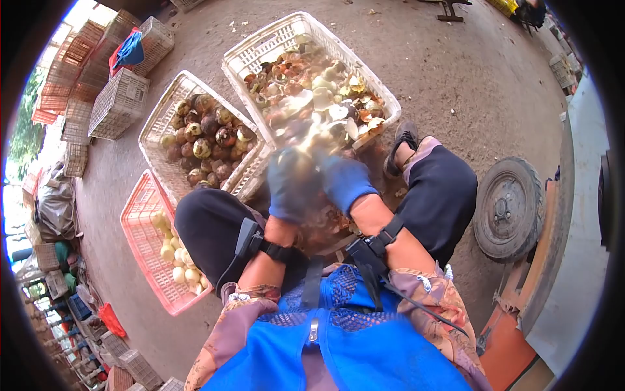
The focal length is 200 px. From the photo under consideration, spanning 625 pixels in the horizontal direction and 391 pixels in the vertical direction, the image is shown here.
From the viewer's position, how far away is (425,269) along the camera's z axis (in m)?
0.260

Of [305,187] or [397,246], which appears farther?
[305,187]

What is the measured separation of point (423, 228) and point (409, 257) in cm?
6.9

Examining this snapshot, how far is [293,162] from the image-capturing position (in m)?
0.351

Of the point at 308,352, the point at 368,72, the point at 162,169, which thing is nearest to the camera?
the point at 308,352

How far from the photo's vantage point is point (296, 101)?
1.689 feet

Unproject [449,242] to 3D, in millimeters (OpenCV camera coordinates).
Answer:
(246, 75, 282)

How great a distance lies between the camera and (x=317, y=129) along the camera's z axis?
47.0 centimetres

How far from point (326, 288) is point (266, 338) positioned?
15.7 cm

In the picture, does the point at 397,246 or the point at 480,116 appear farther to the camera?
the point at 480,116

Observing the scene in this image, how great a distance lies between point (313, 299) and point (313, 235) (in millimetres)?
433

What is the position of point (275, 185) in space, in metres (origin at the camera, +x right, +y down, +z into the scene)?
(-0.061, -0.025, 0.356)

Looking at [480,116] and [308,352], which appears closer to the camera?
[308,352]

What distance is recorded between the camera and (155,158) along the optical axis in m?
0.586

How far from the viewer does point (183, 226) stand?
325 mm

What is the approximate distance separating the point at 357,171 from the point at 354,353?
0.920ft

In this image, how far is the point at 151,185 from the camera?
619mm

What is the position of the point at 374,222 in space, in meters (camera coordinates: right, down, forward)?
(0.106, 0.038, 0.314)

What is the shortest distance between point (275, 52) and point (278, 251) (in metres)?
0.697

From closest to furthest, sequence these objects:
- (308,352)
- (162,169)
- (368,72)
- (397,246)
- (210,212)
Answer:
1. (308,352)
2. (397,246)
3. (210,212)
4. (368,72)
5. (162,169)

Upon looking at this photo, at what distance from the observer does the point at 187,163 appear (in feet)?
2.211

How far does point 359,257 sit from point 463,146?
2.402ft

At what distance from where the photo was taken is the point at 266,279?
1.107ft
